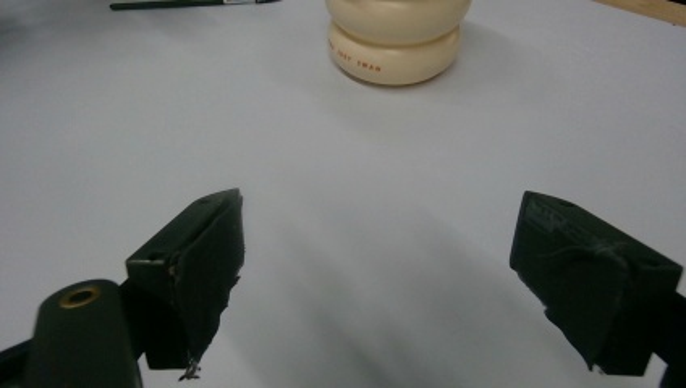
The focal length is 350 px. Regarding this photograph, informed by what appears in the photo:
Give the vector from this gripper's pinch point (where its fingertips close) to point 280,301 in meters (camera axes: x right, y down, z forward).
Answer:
(-0.039, 0.046, 0.057)

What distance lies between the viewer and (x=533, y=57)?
282 mm

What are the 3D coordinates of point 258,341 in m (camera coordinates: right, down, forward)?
(-0.038, 0.067, 0.159)

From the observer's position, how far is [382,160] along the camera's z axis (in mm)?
221

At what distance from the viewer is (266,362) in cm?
15.3

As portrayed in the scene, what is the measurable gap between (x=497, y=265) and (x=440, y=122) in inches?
4.22

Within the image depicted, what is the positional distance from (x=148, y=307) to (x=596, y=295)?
8.6 cm

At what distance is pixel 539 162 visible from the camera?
21.6 cm

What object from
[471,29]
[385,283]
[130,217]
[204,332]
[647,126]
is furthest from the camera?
[471,29]

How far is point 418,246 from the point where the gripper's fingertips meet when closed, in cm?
8.1

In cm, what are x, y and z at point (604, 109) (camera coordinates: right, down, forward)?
(18.3, -5.9, 24.3)

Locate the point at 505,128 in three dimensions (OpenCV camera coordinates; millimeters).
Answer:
(109, -44, 235)

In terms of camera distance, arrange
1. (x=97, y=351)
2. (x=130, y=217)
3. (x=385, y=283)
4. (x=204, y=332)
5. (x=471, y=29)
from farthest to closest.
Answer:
(x=471, y=29)
(x=130, y=217)
(x=385, y=283)
(x=204, y=332)
(x=97, y=351)

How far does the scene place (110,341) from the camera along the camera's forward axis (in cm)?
5.1

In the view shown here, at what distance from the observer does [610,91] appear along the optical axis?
25.4 cm

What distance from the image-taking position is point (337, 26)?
0.833 ft

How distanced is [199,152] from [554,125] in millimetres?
237

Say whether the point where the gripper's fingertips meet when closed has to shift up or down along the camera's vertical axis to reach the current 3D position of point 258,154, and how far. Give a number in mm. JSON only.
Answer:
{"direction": "up", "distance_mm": 32}

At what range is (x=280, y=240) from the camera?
190 mm

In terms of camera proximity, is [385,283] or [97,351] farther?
[385,283]

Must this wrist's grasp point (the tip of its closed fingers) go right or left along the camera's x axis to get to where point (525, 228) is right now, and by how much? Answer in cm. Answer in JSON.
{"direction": "right", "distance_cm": 3.7}

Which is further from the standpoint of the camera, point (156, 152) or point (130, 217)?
point (156, 152)

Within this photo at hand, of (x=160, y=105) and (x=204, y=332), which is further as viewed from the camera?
(x=160, y=105)

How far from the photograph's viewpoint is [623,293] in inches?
2.46

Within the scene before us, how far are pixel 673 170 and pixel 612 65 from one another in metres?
0.109

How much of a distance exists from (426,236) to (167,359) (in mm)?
143

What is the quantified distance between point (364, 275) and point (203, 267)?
114 millimetres
